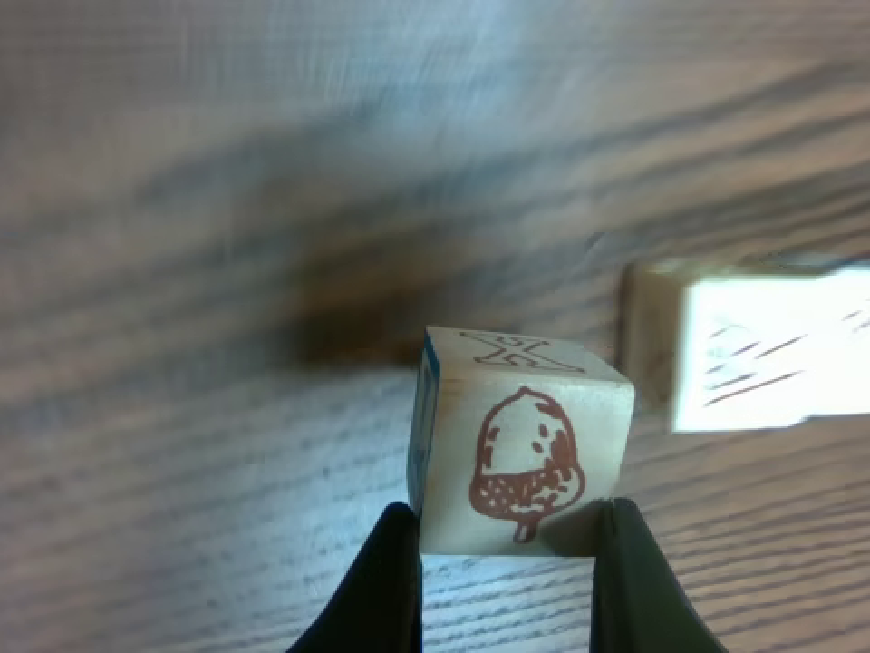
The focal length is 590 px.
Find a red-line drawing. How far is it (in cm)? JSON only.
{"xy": [526, 483], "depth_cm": 8.8}
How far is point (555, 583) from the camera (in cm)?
15.2
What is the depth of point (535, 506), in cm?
8.8
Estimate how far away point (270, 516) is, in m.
0.134
